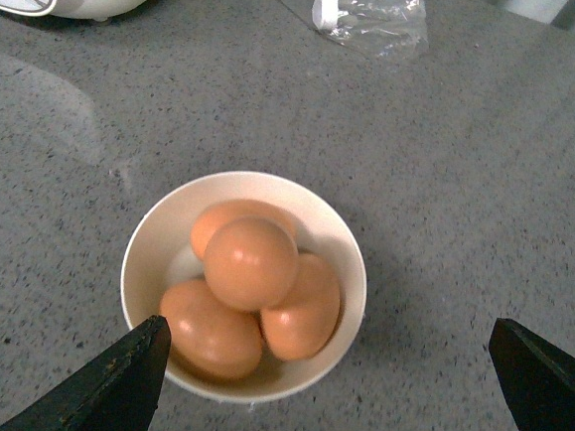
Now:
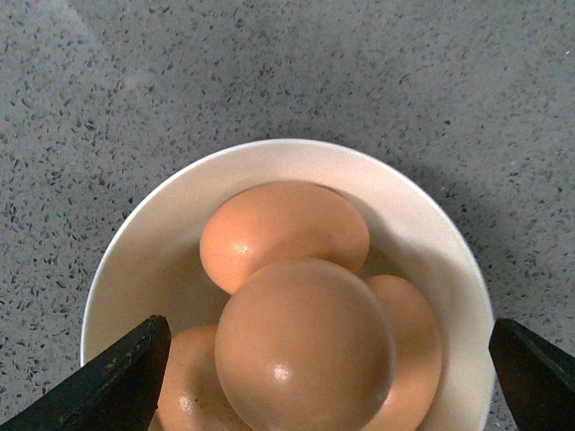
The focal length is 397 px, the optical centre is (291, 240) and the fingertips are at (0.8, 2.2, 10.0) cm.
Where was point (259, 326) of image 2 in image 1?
[226, 239]
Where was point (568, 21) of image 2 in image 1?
[425, 122]
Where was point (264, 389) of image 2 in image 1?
[229, 264]
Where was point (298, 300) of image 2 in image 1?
[246, 228]
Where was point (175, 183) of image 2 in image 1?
[174, 195]
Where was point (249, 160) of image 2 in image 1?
[221, 185]
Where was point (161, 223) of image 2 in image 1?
[164, 222]
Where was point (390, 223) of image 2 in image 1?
[309, 227]
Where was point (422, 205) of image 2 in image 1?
[326, 211]
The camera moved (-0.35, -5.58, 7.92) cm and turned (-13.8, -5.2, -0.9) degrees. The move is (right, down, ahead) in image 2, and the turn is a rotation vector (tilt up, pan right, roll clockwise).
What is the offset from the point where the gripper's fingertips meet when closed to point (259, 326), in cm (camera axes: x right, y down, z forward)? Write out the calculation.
Match in image 1: (226, 239)
Lens distortion: small
Without the rotation = (226, 239) rotated by (13.8, 5.2, 0.9) degrees = (262, 141)
Disparity in y = 141 - 326 = -185 px
Pixels from centre = 141 - 240 = -99 px
Depth = (focal length * move down - pixels from centre * move ahead) / disparity = (397 * (-5.58) - (-99) * 7.92) / (-185) = (-2215.26 - (-784.08)) / (-185) = -1431.18 / (-185) = 7.7 cm
Right of the camera = (x - centre x) * depth / focal length = (259 - 291) * 7.7 / 397 = -0.6 cm
Down from the camera = (y - centre y) * depth / focal length = (326 - 240) * 7.7 / 397 = 1.7 cm
From the fingertips = (right, down, depth) - fingertips = (-0.6, 1.7, 7.7) - (0.8, 2.2, 10.0) = (-1.4, -0.5, -2.3) cm
Would closing now pinch that exact spot? maybe
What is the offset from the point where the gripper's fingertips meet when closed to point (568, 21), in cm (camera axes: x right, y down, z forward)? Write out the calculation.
Match in image 1: (425, 122)
Lens distortion: small
Without the rotation = (425, 122) rotated by (13.8, 5.2, 0.9) degrees = (488, 3)
Disparity in x = 488 - 568 = -80 px
Pixels from centre = 488 - 291 = 197 px
Depth = (focal length * move right - pixels from centre * move ahead) / disparity = (397 * (-0.35) - 197 * 7.92) / (-80) = (-138.95 - 1560.24) / (-80) = -1699.19 / (-80) = 21.2 cm
Right of the camera: about 15.0 cm
Down from the camera: about -11.8 cm
From the fingertips = (right, down, depth) - fingertips = (15.0, -11.8, 21.2) - (0.8, 2.2, 10.0) = (14.2, -14.0, 11.2) cm
Would closing now pinch that exact spot? no
